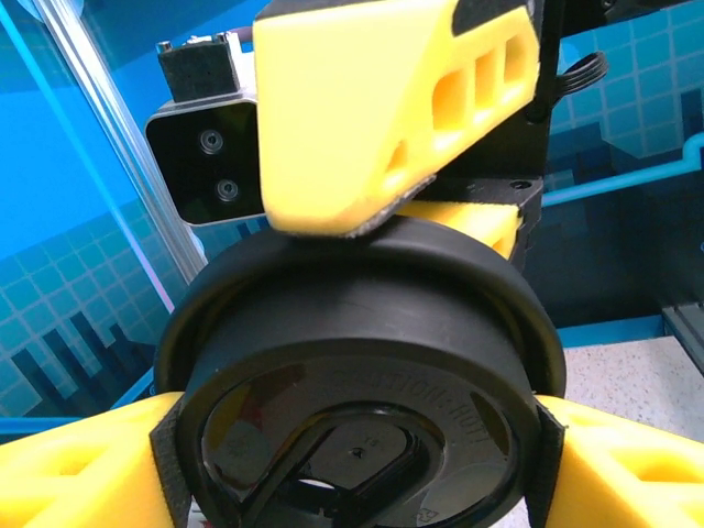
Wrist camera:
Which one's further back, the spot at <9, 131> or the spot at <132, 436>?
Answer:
Between the spot at <9, 131> and the spot at <132, 436>, the one lying at greater depth is the spot at <9, 131>.
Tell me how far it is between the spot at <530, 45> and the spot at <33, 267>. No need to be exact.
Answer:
In the real scene, the spot at <530, 45> and the spot at <33, 267> are separated by 0.66 m, point to point.
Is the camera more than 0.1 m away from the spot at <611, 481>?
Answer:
no
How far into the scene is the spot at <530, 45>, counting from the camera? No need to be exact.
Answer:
The spot at <530, 45> has a depth from the camera of 0.09 m.
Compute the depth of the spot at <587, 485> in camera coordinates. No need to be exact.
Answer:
The spot at <587, 485> appears at a camera distance of 0.06 m.
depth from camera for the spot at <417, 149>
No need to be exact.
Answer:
The estimated depth of the spot at <417, 149> from the camera is 0.07 m.
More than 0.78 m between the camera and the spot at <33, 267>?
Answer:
no
